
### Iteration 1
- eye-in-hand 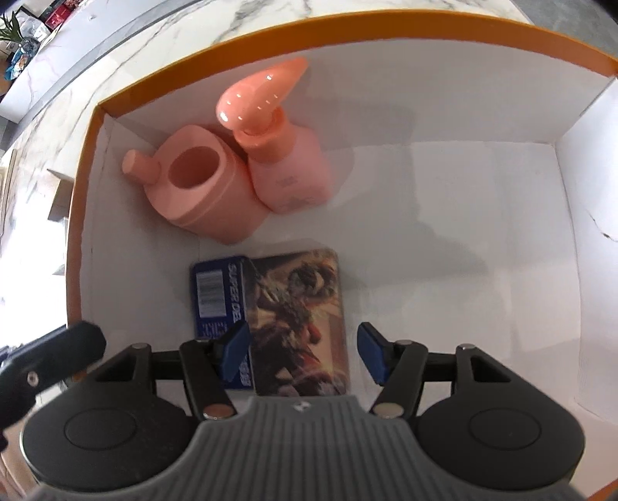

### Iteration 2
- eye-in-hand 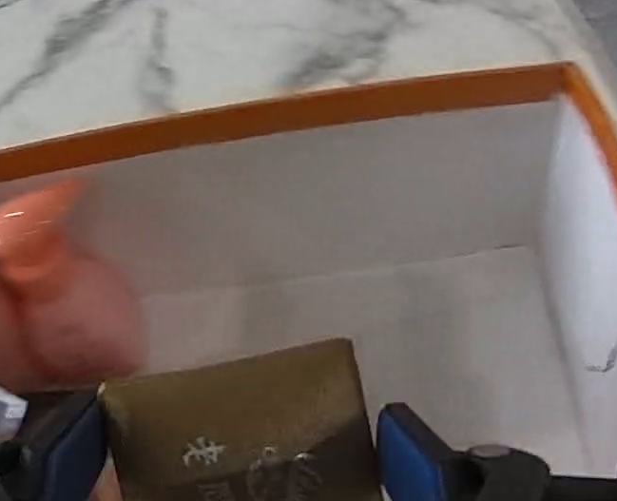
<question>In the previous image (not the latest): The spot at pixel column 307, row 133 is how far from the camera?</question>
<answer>~14.6cm</answer>
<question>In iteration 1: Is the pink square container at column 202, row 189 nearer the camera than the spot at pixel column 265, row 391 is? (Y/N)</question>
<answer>Y</answer>
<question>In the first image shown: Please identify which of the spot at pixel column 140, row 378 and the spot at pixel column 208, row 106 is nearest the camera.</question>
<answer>the spot at pixel column 140, row 378</answer>
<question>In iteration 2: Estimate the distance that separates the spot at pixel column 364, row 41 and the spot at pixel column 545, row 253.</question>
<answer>~18.4cm</answer>
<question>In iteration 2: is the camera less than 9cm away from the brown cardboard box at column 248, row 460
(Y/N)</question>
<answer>N</answer>
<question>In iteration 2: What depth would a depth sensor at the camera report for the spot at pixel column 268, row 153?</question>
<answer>~25.5cm</answer>
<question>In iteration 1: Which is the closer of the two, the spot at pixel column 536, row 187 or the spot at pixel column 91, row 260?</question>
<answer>the spot at pixel column 91, row 260</answer>
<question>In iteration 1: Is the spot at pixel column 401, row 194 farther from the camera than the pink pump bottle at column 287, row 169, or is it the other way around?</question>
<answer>the spot at pixel column 401, row 194</answer>
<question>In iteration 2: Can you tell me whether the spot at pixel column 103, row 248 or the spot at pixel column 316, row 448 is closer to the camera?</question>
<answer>the spot at pixel column 316, row 448</answer>
